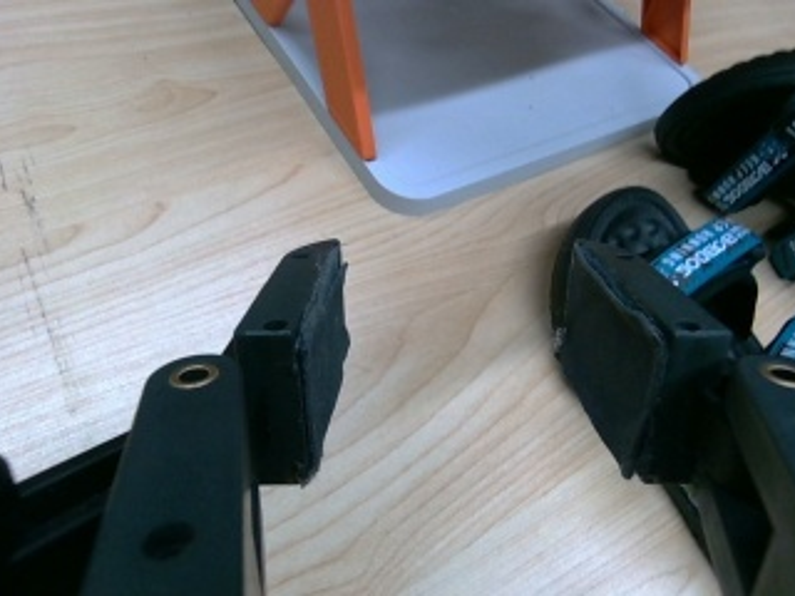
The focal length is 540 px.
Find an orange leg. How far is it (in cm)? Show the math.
Location: (669, 31)
Edges: (644, 32), (689, 32)
Size in the image = 689 - 644 = 45 px
Real size ≈ 2.9 cm
Distance from the camera = focal length × real size / size in the image = 540 × 2.9 / 45 = 34.8 cm
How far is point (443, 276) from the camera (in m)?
0.24
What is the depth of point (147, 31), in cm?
28.7
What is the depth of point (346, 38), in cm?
22.7
